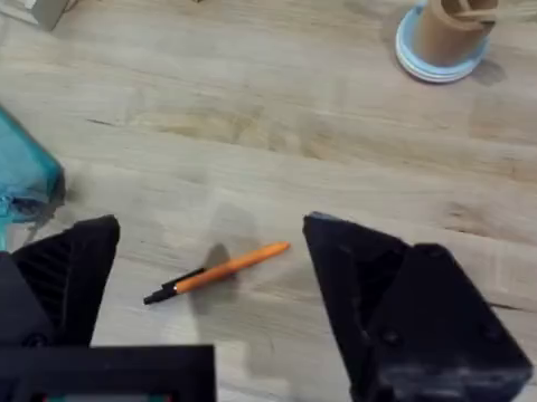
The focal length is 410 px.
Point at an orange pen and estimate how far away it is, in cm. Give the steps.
Pixel: (201, 277)
Opposite edges: (145, 299), (289, 243)
Size in pixels = √((289 − 145)² + (299 − 243)²) = 155 px
Actual size ≈ 14.4 cm
Distance = focal length × actual size / size in pixels = 410 × 14.4 / 155 = 38.1 cm
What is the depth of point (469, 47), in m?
0.351
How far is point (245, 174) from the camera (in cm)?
40.4
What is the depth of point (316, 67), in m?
0.417
